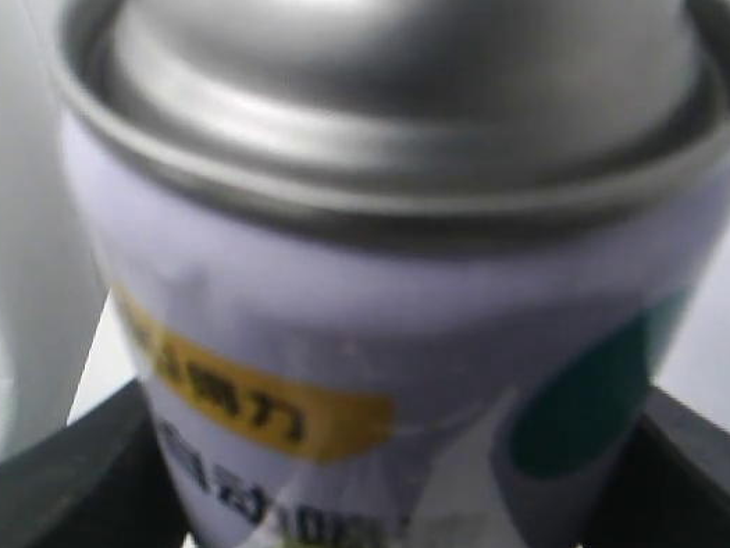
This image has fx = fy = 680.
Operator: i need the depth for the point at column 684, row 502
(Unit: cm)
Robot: 7.9 cm
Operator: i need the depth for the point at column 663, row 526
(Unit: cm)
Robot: 8.4 cm
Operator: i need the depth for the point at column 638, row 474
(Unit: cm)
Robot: 8.7 cm
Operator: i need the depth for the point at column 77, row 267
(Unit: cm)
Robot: 77.9 cm
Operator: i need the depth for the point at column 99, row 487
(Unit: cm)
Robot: 7.7 cm
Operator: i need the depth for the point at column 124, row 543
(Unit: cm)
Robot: 8.6 cm
